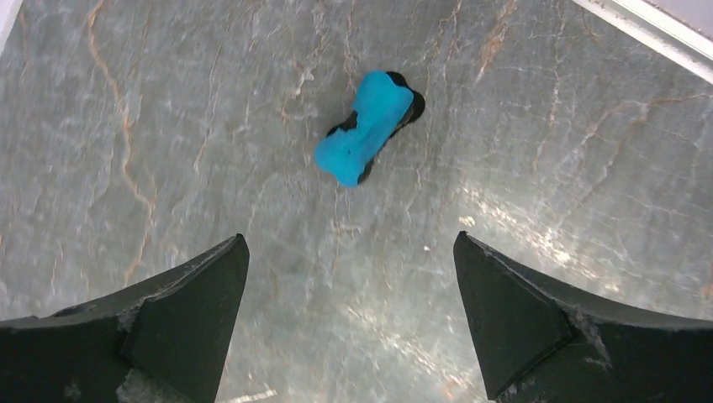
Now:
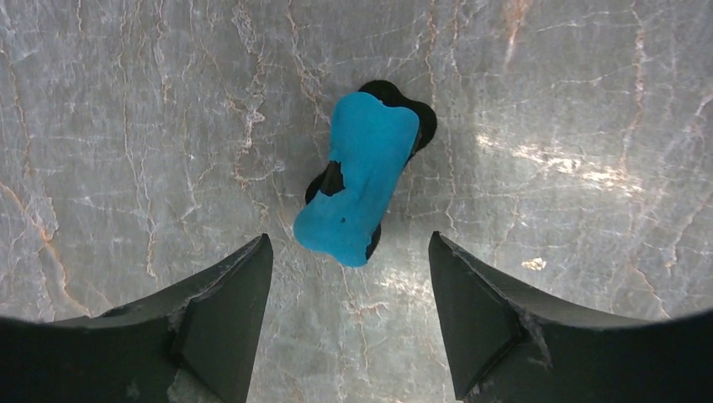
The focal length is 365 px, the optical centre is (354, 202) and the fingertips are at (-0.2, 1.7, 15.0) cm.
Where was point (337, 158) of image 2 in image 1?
[357, 109]
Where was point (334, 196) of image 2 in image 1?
[348, 133]
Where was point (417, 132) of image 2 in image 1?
[410, 105]
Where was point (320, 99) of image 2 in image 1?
[354, 75]
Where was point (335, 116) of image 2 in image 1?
[362, 83]
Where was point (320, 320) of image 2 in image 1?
[309, 231]
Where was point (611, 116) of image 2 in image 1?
[533, 131]
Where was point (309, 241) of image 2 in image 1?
[322, 162]
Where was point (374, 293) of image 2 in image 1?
[354, 219]
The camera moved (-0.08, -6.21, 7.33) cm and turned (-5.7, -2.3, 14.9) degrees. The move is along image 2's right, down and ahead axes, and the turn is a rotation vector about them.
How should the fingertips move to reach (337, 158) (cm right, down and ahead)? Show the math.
Same point in image 1: (357, 109)
Lens distortion: small
Without the rotation = (357, 109) rotated by (5.7, 2.3, -14.9) degrees = (342, 70)
Shift in y = 70 − 158 = -88 px
Pixels from centre = 70 − 202 = -132 px
Depth = (focal length × move down − pixels from centre × move ahead) / shift = (365 × (-6.21) − (-132) × 7.33) / (-88) = (-2266.65 − (-967.56)) / (-88) = -1299.09 / (-88) = 14.8 cm
Right of the camera = (x − centre x) × depth / focal length = (337 − 354) × 14.8 / 365 = -0.7 cm
Down from the camera = (y − centre y) × depth / focal length = (158 − 202) × 14.8 / 365 = -1.8 cm
From the fingertips = (right, down, depth) − fingertips = (-0.7, -1.8, 14.8) − (-0.2, 1.7, 15.0) = (-0.5, -3.5, -0.2) cm
If I closed now, would that point be between the fingertips? no
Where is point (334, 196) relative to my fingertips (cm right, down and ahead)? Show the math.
Same point in image 1: (348, 133)
Lens distortion: small
Without the rotation = (348, 133) rotated by (5.7, 2.3, -14.9) degrees = (340, 97)
Shift in y = 97 − 196 = -99 px
Pixels from centre = 97 − 202 = -105 px
Depth = (focal length × move down − pixels from centre × move ahead) / shift = (365 × (-6.21) − (-105) × 7.33) / (-99) = (-2266.65 − (-769.65)) / (-99) = -1497 / (-99) = 15.1 cm
Right of the camera = (x − centre x) × depth / focal length = (334 − 354) × 15.1 / 365 = -0.8 cm
Down from the camera = (y − centre y) × depth / focal length = (196 − 202) × 15.1 / 365 = -0.2 cm
From the fingertips = (right, down, depth) − fingertips = (-0.8, -0.2, 15.1) − (-0.2, 1.7, 15.0) = (-0.6, -1.9, 0.1) cm
If I closed now, would that point be between the fingertips? no
